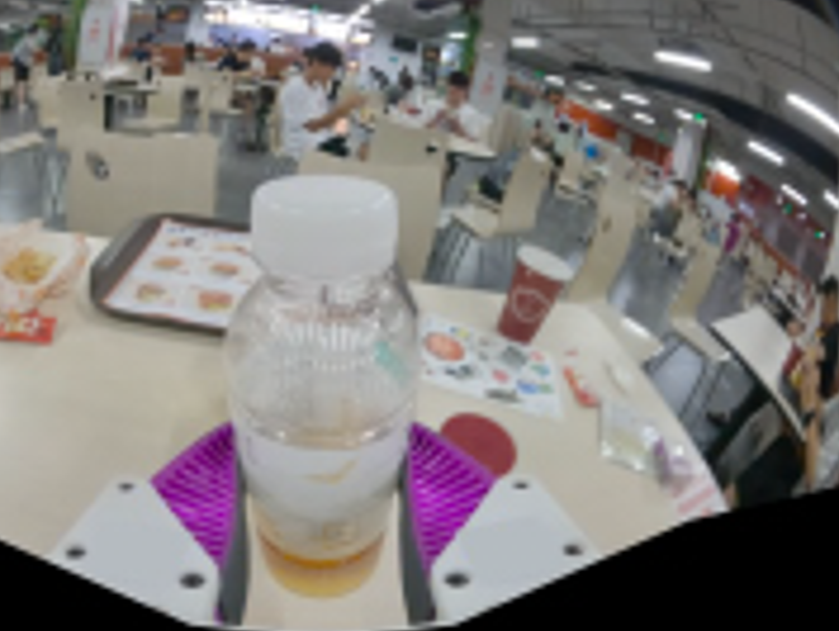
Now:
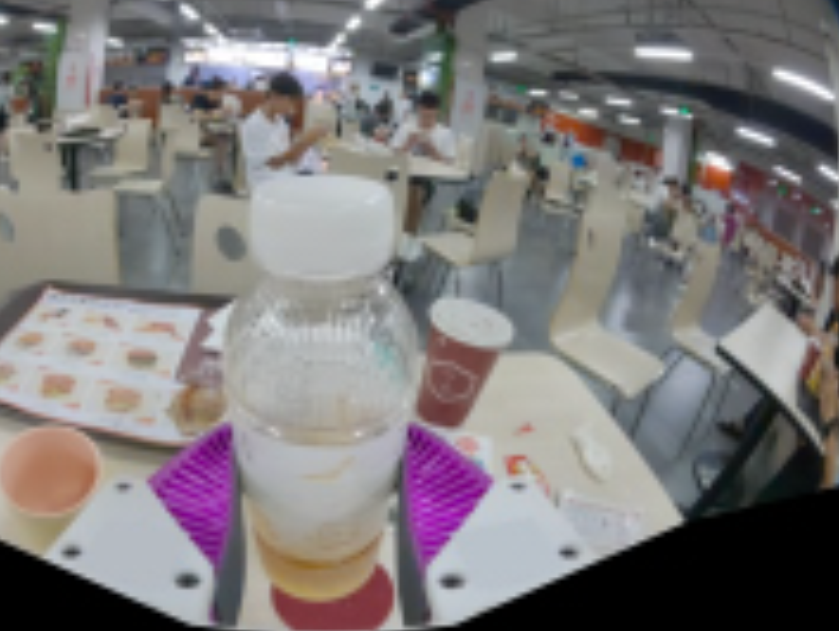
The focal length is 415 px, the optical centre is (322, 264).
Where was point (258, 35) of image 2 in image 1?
[281, 0]
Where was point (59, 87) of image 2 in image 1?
[82, 41]
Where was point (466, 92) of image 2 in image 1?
[486, 73]
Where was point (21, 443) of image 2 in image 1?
hidden
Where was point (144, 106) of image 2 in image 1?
[167, 63]
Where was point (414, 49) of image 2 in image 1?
[437, 26]
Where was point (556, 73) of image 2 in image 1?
[575, 64]
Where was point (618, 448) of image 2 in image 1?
[637, 376]
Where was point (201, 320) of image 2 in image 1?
hidden
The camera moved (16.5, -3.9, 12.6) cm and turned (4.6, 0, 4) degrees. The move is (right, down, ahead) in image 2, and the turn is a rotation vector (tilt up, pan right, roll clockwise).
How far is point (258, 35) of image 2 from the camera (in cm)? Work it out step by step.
Match in image 1: (281, 0)
Lens distortion: too large to triangulate
Depth by eye ≈ 715.7 cm
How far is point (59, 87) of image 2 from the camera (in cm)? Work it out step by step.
Match in image 1: (82, 41)
Lens distortion: too large to triangulate
Depth by eye ≈ 542.3 cm
